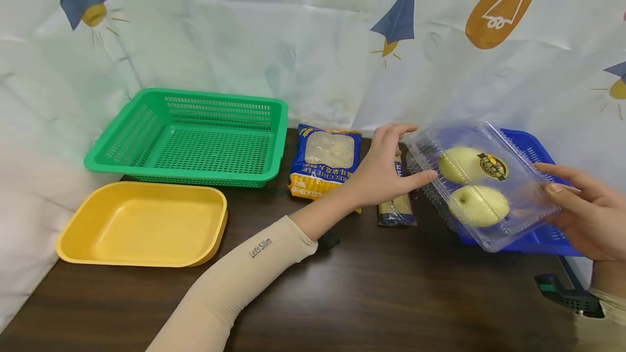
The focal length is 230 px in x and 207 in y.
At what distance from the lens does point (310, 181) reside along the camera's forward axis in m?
0.504

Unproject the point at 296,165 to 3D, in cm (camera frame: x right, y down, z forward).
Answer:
(-5.9, -2.8, 52.3)

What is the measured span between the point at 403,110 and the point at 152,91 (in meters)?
0.624

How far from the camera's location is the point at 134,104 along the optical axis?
504 mm

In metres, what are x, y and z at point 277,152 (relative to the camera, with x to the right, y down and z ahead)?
(-0.092, -0.053, 0.465)

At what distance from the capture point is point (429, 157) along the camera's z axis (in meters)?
0.365

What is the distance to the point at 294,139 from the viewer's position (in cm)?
61.0

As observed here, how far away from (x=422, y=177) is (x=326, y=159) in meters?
0.268

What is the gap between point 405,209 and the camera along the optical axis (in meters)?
0.517

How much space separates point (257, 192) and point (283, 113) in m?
0.215

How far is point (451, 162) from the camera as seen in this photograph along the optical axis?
33.5 centimetres

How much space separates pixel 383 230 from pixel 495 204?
238 millimetres

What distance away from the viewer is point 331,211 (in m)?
0.331

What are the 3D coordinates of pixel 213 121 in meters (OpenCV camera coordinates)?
(-0.298, -0.168, 0.619)

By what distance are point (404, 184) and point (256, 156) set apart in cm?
38.9

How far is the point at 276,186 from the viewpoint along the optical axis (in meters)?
0.540

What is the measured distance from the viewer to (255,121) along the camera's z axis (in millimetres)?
619

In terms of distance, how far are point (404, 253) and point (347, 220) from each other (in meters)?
0.149
